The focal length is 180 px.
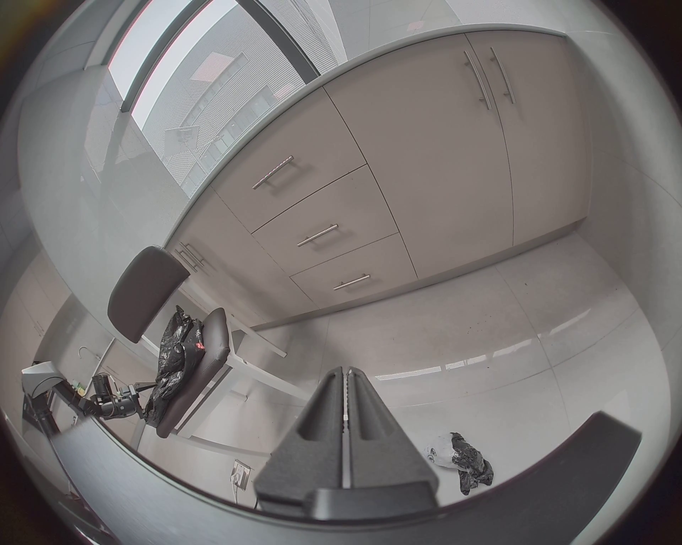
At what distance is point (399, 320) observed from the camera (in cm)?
70.9

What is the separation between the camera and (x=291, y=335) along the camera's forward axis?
0.99 m

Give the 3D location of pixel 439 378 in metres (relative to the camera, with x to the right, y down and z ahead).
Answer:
(0.302, 0.325, 0.477)

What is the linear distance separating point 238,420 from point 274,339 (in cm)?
49.9

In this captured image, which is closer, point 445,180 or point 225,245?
point 445,180

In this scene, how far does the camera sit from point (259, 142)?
15.79 inches

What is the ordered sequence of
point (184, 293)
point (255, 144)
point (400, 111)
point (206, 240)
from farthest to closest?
1. point (184, 293)
2. point (206, 240)
3. point (255, 144)
4. point (400, 111)

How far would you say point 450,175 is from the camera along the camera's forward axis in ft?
1.32

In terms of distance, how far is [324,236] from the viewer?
0.58m

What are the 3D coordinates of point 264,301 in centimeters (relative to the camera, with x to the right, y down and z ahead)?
(-37.5, 14.1, 85.7)

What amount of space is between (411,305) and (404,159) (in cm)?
54.9

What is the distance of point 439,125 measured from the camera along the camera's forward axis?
0.33 metres

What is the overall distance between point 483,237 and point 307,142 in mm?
596

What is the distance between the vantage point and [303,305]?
2.766ft

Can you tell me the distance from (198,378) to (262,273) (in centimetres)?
47.0

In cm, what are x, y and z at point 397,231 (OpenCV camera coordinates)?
(17.2, -12.4, 53.8)

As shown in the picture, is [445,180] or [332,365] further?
[332,365]

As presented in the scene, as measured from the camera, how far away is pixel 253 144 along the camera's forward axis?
0.40m

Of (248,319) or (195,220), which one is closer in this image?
(195,220)

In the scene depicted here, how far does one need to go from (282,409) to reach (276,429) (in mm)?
87

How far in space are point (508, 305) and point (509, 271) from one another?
164 mm

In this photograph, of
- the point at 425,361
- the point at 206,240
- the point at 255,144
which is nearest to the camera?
the point at 255,144

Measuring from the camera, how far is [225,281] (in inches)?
31.46
